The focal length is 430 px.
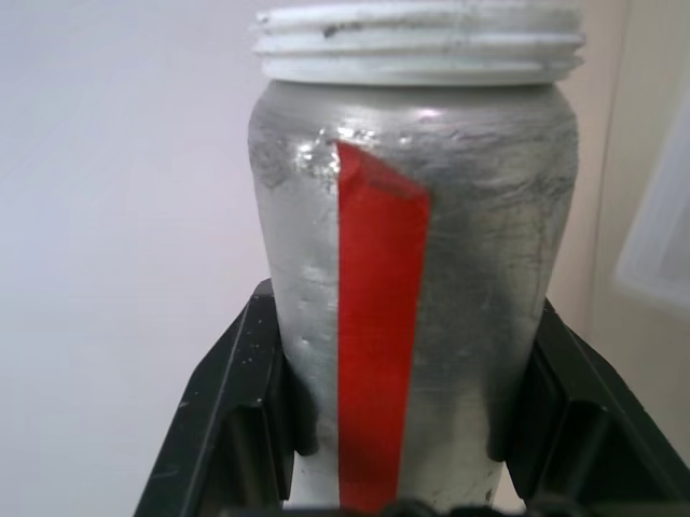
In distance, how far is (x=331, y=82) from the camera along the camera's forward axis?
5.6 centimetres

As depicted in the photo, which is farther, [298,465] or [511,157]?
[298,465]

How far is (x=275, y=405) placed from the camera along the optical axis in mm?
63

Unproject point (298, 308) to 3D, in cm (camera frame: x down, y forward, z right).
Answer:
(0.7, 6.0, -0.7)

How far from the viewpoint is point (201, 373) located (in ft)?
0.211

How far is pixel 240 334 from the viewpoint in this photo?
7.0 centimetres

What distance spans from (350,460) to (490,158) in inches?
1.98

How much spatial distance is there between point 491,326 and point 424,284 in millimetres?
12

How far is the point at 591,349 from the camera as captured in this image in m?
0.068

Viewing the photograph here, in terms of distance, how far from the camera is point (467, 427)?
0.218 ft

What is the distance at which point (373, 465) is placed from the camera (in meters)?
0.068

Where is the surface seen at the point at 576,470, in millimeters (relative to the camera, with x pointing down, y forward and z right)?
(32, 64, 35)

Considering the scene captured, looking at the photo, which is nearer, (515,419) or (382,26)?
(382,26)

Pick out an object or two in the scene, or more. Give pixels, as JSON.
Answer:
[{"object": "jar", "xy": [415, 269]}]

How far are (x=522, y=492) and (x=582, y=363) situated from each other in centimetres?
2.5

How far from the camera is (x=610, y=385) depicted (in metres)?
0.063
